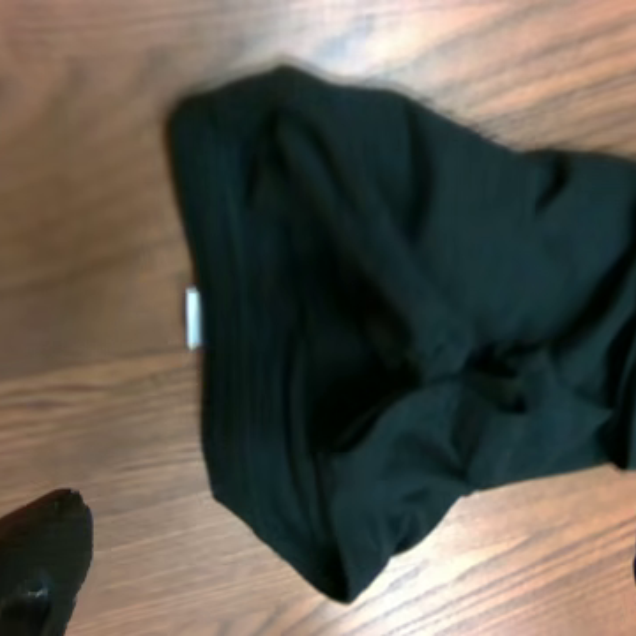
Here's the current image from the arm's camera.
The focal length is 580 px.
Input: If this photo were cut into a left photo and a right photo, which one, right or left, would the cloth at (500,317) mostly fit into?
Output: Right
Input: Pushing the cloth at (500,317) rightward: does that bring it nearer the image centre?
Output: No
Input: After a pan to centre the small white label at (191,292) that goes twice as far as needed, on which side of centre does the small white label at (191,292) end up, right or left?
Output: Right
